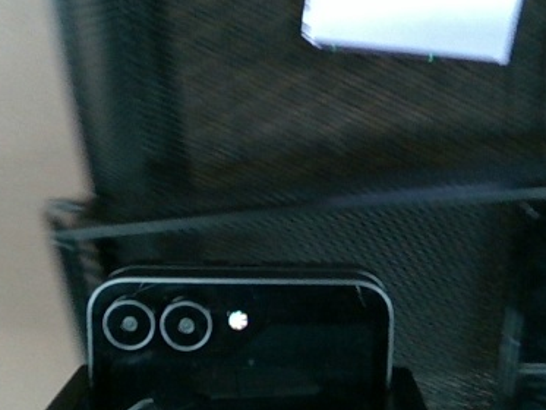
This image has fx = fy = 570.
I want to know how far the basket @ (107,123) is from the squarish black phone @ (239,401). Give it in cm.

Roughly 9.6 cm in a straight line.

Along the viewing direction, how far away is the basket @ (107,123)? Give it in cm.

Close to 18.0 cm.

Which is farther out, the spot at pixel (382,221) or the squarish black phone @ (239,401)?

the spot at pixel (382,221)

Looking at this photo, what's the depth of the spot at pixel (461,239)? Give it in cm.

Maybe 29.2 cm.

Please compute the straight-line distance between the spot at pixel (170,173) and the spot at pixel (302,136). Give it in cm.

I'd say 7.2 cm.

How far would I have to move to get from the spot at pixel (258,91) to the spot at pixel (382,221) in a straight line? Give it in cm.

Around 9.1 cm.

